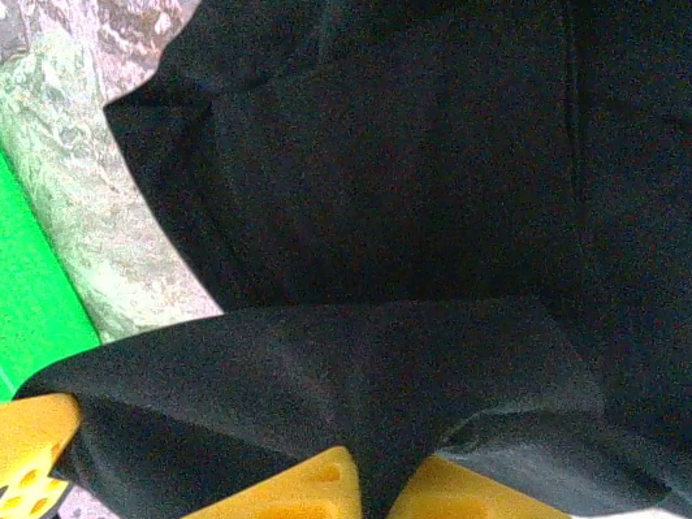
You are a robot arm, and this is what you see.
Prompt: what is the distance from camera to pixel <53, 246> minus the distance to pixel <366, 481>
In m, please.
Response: Around 0.457m.

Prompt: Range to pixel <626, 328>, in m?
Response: Around 0.170m.

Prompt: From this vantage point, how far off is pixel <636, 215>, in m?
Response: Around 0.155m.

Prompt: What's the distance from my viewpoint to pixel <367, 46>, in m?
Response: Around 0.184m.

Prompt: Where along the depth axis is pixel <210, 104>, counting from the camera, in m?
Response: Around 0.262m.

